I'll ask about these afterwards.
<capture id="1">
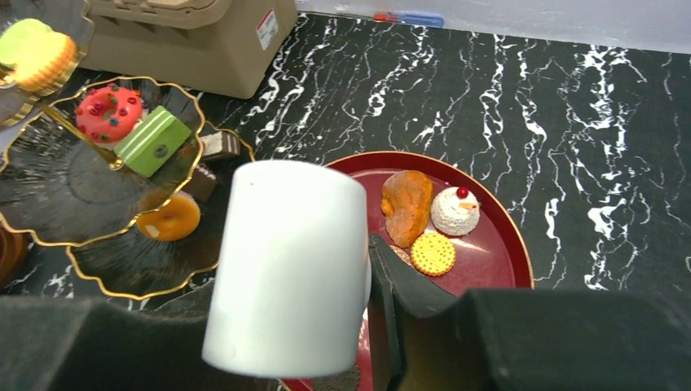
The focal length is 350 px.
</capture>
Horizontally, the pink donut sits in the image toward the left.
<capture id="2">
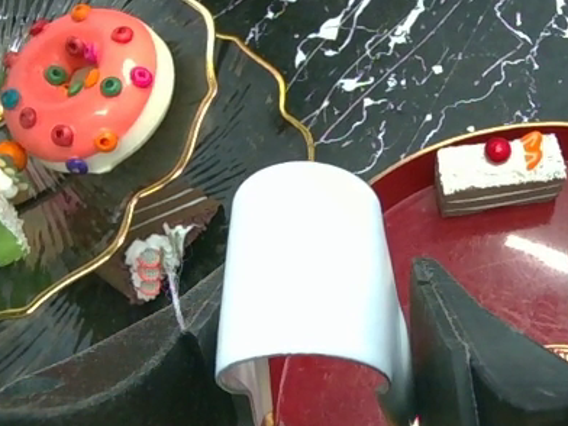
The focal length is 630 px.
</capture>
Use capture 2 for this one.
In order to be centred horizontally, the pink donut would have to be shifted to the right.
